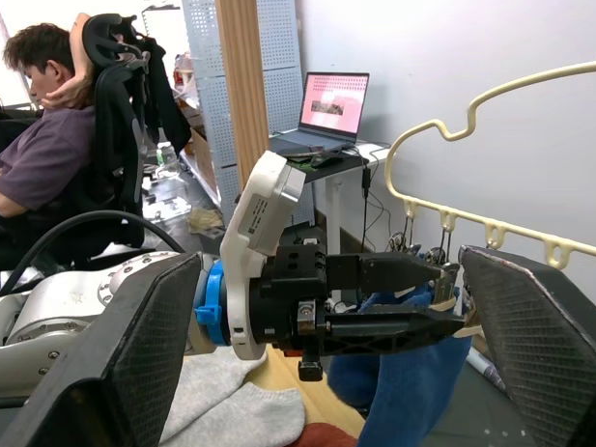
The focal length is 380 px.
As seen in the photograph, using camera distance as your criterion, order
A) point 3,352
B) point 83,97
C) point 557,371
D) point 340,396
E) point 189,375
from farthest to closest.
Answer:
point 83,97 > point 189,375 > point 340,396 > point 3,352 > point 557,371

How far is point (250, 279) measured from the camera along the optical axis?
0.678 feet

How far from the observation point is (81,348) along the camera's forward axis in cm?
6.3

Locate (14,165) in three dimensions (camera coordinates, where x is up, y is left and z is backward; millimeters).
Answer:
(169, 828, -1088)

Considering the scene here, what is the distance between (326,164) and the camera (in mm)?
1203

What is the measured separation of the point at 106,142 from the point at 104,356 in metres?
1.311

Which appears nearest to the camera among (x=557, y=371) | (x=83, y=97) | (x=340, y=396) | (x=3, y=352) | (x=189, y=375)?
(x=557, y=371)

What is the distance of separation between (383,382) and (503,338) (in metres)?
0.184

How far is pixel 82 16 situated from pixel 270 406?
4.330 feet

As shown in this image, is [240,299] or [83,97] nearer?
[240,299]

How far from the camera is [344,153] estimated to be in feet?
4.229

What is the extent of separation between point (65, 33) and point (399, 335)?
140.8cm

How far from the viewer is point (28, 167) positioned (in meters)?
1.083

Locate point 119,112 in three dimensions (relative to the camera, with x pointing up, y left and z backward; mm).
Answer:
(358, 577, -1204)

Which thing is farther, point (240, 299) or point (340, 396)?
point (340, 396)

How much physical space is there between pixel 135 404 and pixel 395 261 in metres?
0.198

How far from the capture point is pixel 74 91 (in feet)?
3.801

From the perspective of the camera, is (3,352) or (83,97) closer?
(3,352)

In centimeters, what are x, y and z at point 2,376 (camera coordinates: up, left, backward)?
(-8.2, 15.8, -20.1)

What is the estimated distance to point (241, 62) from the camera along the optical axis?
0.448m

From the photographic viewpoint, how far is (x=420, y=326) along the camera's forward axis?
0.194 m

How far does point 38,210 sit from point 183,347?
52.70 inches

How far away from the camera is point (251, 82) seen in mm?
466
